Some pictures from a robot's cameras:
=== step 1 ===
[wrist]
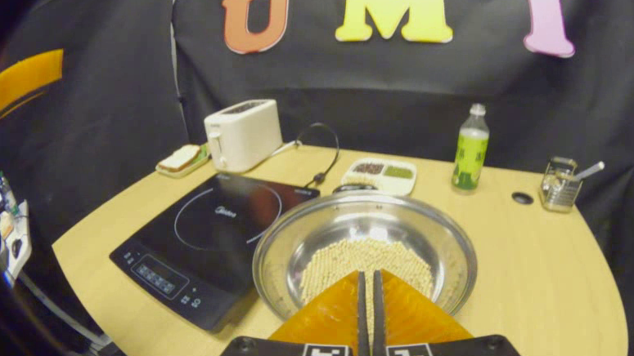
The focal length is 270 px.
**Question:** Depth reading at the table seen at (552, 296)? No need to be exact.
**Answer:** 9 inches

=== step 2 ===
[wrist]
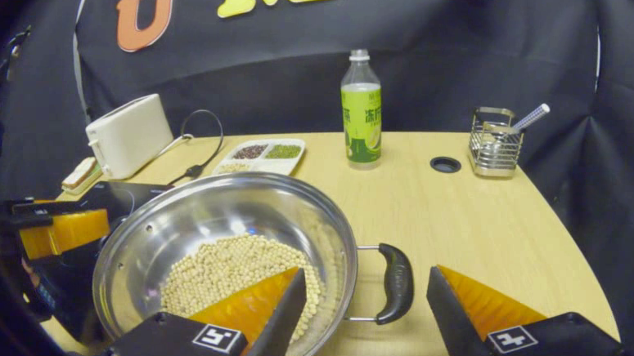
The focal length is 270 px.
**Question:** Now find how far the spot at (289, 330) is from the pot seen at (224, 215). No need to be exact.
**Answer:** 9 inches

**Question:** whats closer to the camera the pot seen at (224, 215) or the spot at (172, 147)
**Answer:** The pot seen at (224, 215)

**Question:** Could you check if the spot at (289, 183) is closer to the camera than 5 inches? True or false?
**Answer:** False

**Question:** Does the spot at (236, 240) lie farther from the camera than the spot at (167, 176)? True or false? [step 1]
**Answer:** False

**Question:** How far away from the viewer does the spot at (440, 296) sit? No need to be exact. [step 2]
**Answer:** 4 inches

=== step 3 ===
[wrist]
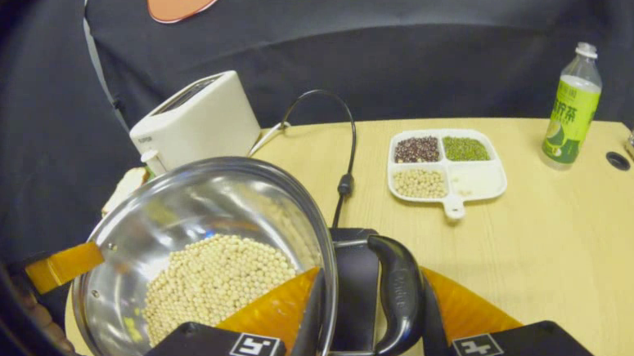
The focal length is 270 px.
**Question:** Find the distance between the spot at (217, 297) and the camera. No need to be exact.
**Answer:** 8 inches

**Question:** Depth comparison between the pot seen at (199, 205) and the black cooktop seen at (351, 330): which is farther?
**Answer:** The pot

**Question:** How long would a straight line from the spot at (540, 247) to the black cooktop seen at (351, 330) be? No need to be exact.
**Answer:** 9 inches

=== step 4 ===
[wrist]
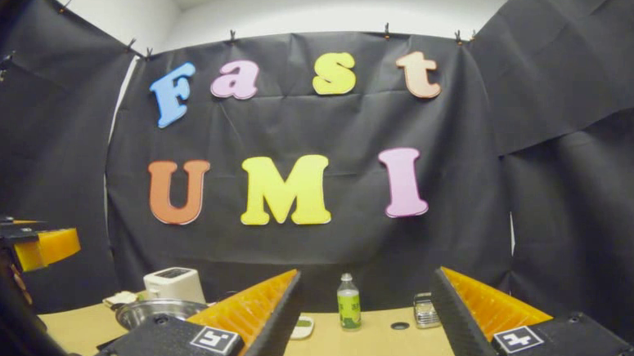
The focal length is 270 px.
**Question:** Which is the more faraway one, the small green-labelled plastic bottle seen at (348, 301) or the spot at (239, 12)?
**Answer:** The spot at (239, 12)

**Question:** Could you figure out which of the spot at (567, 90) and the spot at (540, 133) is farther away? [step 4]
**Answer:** The spot at (540, 133)

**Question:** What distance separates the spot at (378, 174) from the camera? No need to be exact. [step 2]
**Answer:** 17 inches

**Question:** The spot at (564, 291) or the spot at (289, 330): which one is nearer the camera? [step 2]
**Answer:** The spot at (289, 330)

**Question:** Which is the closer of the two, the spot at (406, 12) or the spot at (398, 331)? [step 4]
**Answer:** The spot at (398, 331)

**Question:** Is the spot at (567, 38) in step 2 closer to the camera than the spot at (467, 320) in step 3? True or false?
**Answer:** False

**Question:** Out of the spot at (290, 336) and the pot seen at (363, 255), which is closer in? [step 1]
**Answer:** The spot at (290, 336)

